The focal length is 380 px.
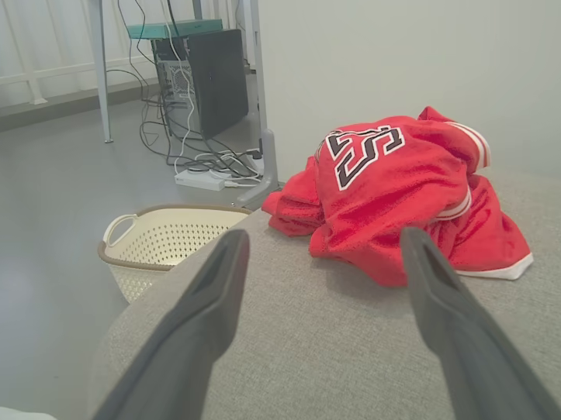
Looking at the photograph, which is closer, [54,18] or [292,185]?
[292,185]

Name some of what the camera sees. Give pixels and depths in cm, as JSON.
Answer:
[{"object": "garment", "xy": [397, 189], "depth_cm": 26.7}]

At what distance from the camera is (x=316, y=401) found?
23.6 centimetres

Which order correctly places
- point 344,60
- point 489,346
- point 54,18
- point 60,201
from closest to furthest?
1. point 489,346
2. point 344,60
3. point 60,201
4. point 54,18

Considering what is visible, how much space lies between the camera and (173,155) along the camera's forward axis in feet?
5.679

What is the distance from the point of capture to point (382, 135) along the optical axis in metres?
0.293

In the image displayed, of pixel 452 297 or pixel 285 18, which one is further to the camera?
pixel 285 18

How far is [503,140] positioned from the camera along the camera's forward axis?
2.364 feet

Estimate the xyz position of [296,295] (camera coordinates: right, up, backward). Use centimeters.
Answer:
(1.3, -6.8, -31.1)

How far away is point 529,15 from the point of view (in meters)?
0.598

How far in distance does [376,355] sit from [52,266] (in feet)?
3.499

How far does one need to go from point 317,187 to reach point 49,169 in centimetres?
172.4

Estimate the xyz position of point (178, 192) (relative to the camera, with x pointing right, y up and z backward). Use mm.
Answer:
(-357, 62, -1425)

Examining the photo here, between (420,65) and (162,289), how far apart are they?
2.184ft

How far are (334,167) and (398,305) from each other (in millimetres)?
114

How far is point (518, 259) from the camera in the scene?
0.925ft

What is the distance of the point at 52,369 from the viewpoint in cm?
78.1

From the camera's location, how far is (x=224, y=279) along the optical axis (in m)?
0.088
